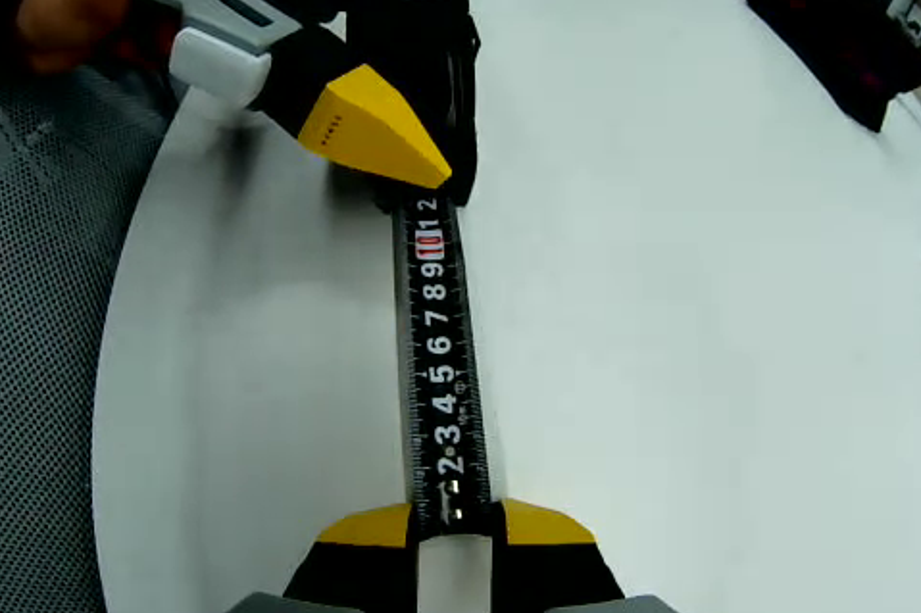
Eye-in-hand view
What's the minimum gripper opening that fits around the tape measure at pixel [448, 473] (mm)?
About 22 mm across.
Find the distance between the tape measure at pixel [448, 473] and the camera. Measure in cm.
10.8 cm or so.
